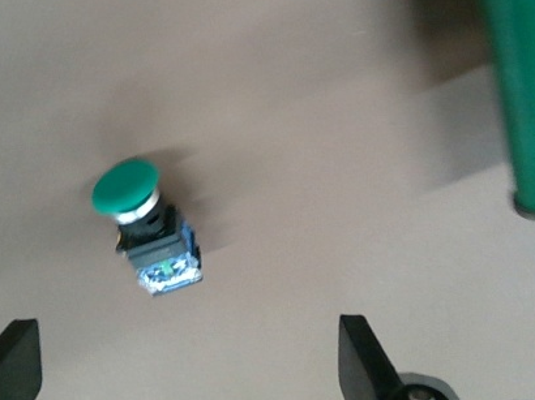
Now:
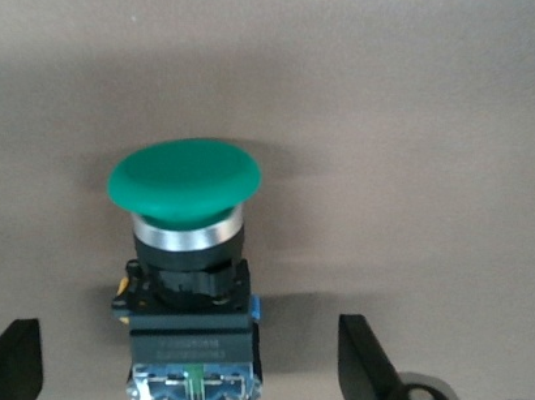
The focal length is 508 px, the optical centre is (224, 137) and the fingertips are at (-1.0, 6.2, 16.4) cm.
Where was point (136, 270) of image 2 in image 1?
[121, 233]
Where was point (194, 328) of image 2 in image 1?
[155, 247]
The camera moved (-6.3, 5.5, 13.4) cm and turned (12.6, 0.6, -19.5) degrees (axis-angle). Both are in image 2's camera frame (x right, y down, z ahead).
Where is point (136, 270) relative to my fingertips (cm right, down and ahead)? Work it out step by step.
In image 1: (121, 233)
Lens distortion: small
Without the rotation = (121, 233) rotated by (-12.6, -0.6, 19.5) degrees = (62, 309)
Shift in x = 62 − 136 = -74 px
Pixels from centre = 62 − 224 = -162 px
Depth = (focal length × move right − pixels from centre × move ahead) / shift = (508 × (-6.3) − (-162) × 13.4) / (-74) = (-3200.4 − (-2170.8)) / (-74) = -1029.6 / (-74) = 13.9 cm
Right of the camera = (x − centre x) × depth / focal length = (136 − 224) × 13.9 / 508 = -2.4 cm
Down from the camera = (y − centre y) × depth / focal length = (270 − 137) × 13.9 / 508 = 3.6 cm
From the fingertips = (right, down, depth) − fingertips = (-2.4, 3.6, 13.9) − (-1.0, 6.2, 16.4) = (-1.4, -2.6, -2.5) cm
Between the fingers? no
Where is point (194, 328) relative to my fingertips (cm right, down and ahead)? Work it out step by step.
In image 1: (155, 247)
Lens distortion: small
Without the rotation = (155, 247) rotated by (-12.6, -0.6, 19.5) degrees = (90, 336)
Shift in x = 90 − 194 = -104 px
Pixels from centre = 90 − 224 = -134 px
Depth = (focal length × move right − pixels from centre × move ahead) / shift = (508 × (-6.3) − (-134) × 13.4) / (-104) = (-3200.4 − (-1795.6)) / (-104) = -1404.8 / (-104) = 13.5 cm
Right of the camera = (x − centre x) × depth / focal length = (194 − 224) × 13.5 / 508 = -0.8 cm
Down from the camera = (y − centre y) × depth / focal length = (328 − 137) × 13.5 / 508 = 5.1 cm
From the fingertips = (right, down, depth) − fingertips = (-0.8, 5.1, 13.5) − (-1.0, 6.2, 16.4) = (0.2, -1.1, -2.9) cm
Between the fingers? maybe
